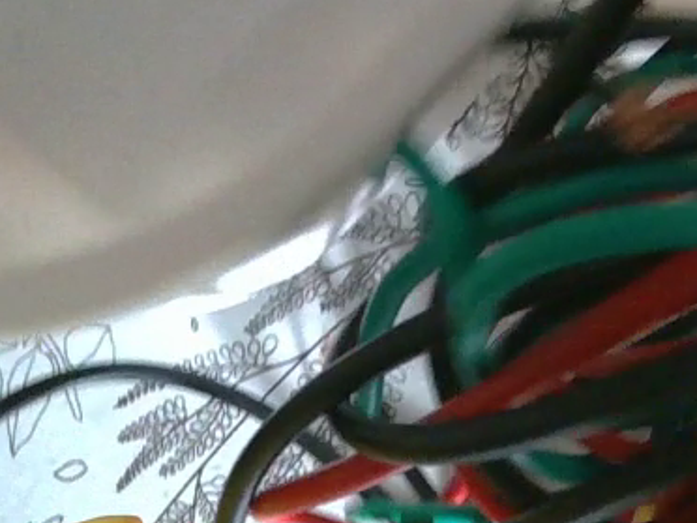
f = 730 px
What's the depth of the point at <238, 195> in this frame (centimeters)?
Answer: About 13.1 centimeters
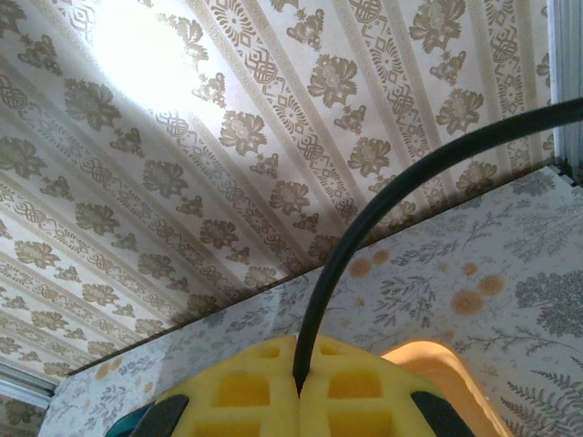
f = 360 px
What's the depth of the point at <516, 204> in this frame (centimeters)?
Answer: About 54.5 centimeters
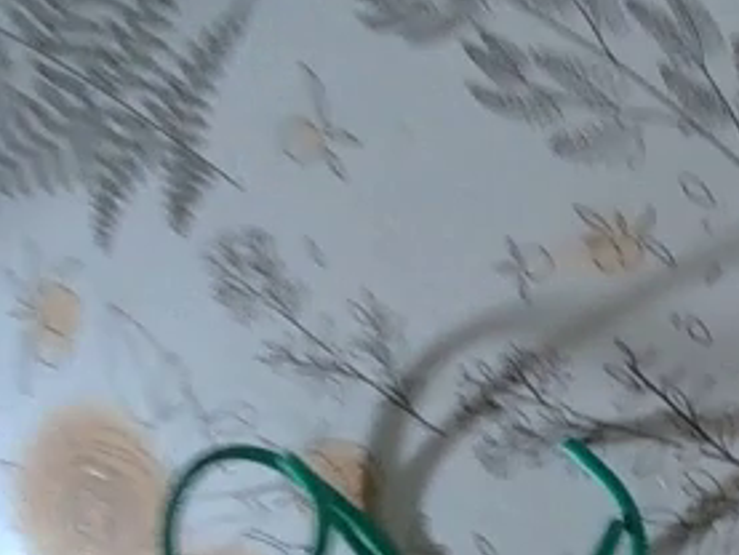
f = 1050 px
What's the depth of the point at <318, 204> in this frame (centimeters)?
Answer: About 20.1 centimeters
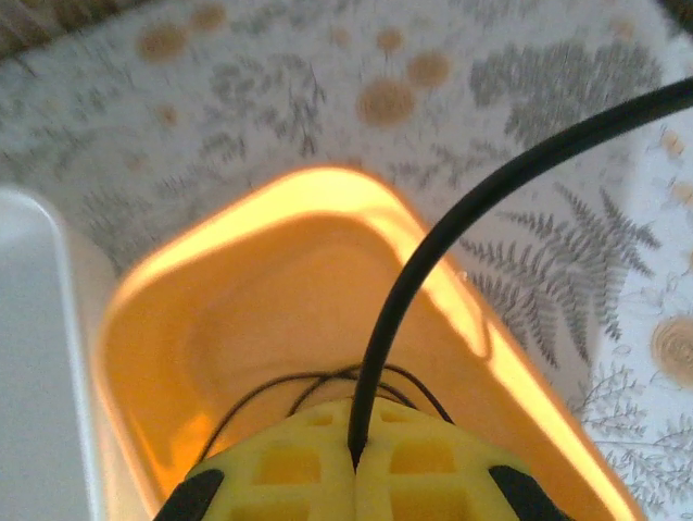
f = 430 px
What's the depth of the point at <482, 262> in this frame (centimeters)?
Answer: About 25.6 centimeters
